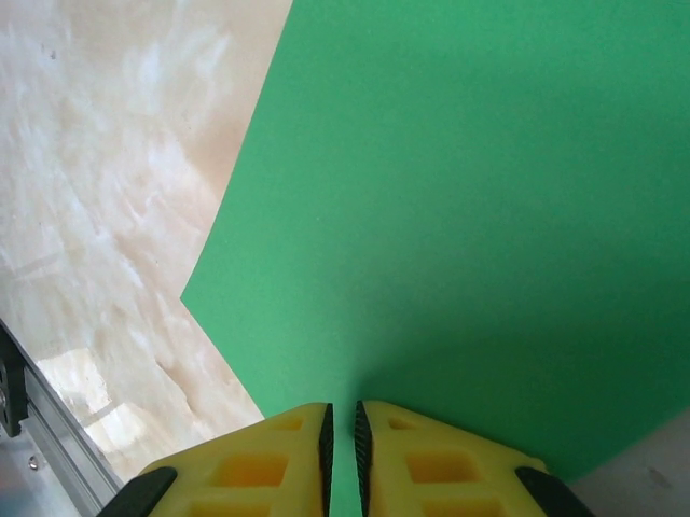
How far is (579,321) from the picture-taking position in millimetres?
64

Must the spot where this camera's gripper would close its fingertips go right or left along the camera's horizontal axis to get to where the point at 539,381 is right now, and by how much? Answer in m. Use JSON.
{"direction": "right", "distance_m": 0.031}

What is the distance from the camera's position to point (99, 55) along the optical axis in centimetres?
13.8

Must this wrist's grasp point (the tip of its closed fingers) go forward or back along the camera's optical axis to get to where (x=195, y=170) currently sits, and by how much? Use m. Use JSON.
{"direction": "forward", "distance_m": 0.023}

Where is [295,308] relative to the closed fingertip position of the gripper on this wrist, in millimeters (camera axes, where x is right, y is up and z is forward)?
(-12, 25, 8)

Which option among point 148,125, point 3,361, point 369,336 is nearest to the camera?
point 369,336

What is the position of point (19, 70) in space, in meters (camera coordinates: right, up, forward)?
(-0.140, 0.083, 0.181)

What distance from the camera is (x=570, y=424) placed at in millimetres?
67

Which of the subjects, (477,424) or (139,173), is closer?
(477,424)

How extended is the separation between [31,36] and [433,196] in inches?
7.33

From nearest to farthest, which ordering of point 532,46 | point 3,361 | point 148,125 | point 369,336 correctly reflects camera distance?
1. point 532,46
2. point 369,336
3. point 148,125
4. point 3,361

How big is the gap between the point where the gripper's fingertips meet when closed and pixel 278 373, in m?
0.025

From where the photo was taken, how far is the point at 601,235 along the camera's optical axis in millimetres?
60

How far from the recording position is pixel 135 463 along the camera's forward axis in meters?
0.183

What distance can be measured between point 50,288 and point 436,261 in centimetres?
21.2

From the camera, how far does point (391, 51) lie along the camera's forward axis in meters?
0.074

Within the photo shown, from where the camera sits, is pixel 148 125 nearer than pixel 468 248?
No

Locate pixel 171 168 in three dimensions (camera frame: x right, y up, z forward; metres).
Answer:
(-0.051, 0.028, 0.123)

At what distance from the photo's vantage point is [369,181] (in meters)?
0.082

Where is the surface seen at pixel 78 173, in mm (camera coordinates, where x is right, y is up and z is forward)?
(-105, 35, 165)

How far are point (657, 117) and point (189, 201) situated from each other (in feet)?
0.355

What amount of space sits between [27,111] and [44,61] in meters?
0.033

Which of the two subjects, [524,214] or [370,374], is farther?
[370,374]

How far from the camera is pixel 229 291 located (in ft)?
0.381

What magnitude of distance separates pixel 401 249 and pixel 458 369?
0.025m

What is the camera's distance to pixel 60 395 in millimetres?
231

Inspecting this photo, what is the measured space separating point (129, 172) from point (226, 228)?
5.3cm
